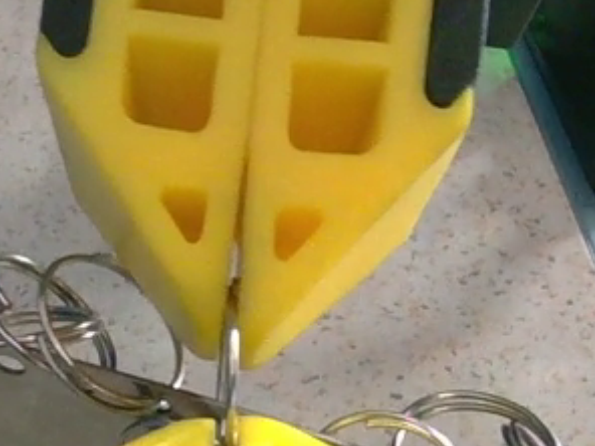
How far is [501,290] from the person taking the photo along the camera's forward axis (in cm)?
30.0

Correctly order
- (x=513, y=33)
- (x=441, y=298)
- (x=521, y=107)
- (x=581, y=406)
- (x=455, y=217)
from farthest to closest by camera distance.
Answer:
(x=521, y=107), (x=455, y=217), (x=441, y=298), (x=581, y=406), (x=513, y=33)

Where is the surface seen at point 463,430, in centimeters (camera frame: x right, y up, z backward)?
(5.3, -6.7, -26.3)

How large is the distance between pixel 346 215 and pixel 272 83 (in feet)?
0.055

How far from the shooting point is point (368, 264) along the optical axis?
0.097 m

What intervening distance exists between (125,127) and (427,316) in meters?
0.224

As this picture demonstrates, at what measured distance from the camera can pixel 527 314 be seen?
11.49 inches

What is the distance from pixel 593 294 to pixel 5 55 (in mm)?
331

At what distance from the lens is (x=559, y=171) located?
33.9cm

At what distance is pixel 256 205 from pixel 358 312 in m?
0.216

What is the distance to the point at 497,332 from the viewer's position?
28.8 centimetres

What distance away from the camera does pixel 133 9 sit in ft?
0.285

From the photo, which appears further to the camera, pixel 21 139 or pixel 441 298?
pixel 21 139

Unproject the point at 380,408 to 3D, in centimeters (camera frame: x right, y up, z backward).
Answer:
(2.7, -6.2, -27.0)

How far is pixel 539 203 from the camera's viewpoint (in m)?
0.327

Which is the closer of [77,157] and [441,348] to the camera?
[77,157]

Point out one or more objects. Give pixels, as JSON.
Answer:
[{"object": "keyring", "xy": [228, 372]}]

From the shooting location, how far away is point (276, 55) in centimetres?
8.7
